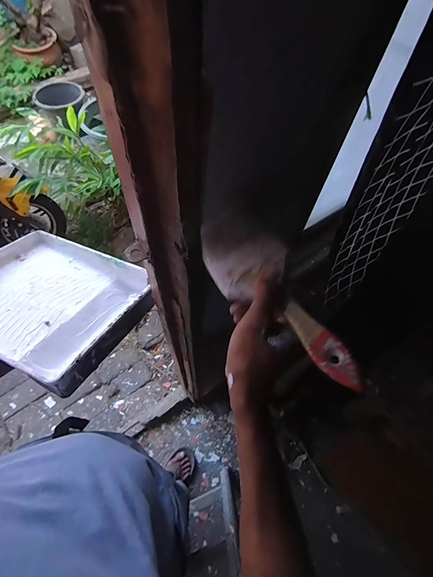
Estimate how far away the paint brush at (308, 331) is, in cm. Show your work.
Edge pixels: (202, 235), (361, 390)
Physical size across the line of sight ~ 19.3 cm
Size in pixels = sqrt((361 - 202)**2 + (390 - 235)**2) = 222 px
Focal length ~ 300 px
Depth = focal length * physical size / size in pixels = 300 * 19.3 / 222 = 26.1 cm
